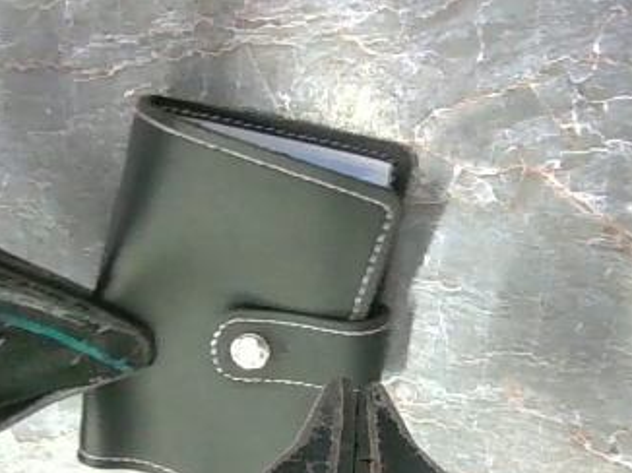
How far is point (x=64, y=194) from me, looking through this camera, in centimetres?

I'd estimate 24 cm.

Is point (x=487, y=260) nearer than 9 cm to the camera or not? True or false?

False

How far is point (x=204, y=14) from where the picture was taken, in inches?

I'd say 9 in.

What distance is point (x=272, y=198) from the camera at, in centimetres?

That's 19 cm.

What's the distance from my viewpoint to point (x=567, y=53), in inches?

7 in or so.

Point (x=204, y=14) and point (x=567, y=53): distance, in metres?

0.10 m or so.

